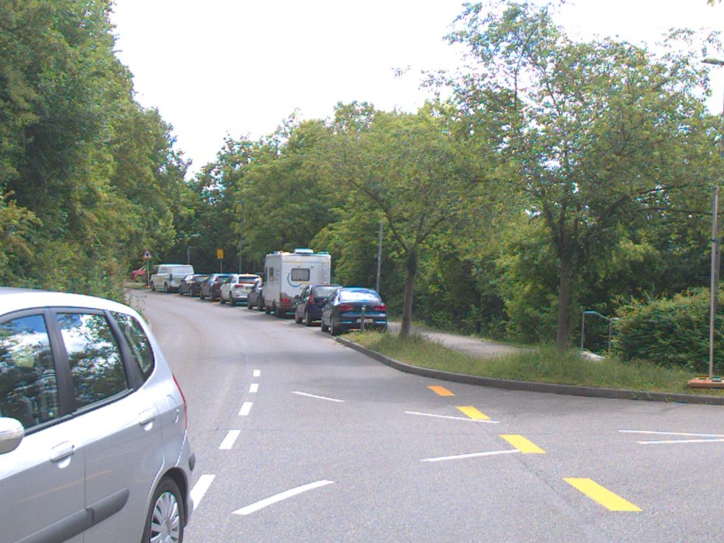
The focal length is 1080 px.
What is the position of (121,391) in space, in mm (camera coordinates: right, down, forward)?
(-1311, 622, 5954)

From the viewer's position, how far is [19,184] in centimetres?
2148

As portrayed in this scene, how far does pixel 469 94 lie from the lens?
1939 centimetres

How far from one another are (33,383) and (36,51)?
43.3ft

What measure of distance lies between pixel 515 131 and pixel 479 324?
17667 mm

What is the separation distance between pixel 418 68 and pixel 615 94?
3.75 metres

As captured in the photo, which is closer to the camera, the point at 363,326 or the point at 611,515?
the point at 611,515

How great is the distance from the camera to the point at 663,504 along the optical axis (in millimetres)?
8053

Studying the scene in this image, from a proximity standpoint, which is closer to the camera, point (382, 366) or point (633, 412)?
point (633, 412)

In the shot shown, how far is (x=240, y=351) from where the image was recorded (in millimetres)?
26713

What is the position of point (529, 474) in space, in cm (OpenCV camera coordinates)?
(147, 169, 940)

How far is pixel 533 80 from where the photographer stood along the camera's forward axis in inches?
798

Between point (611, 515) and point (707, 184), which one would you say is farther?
point (707, 184)

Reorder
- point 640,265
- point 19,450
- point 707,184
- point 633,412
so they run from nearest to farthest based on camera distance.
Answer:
point 19,450
point 633,412
point 707,184
point 640,265

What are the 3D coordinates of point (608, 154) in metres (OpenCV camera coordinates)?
(4.07, -1.84, 17.78)

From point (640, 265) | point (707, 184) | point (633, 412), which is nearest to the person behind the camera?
point (633, 412)

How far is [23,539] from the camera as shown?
168 inches

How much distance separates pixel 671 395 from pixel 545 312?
11959 mm

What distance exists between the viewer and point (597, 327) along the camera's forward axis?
90.9ft

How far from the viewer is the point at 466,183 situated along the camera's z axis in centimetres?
2037

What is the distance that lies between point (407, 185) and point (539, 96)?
6233mm

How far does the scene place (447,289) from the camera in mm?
43633

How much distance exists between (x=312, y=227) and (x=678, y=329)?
5070 centimetres
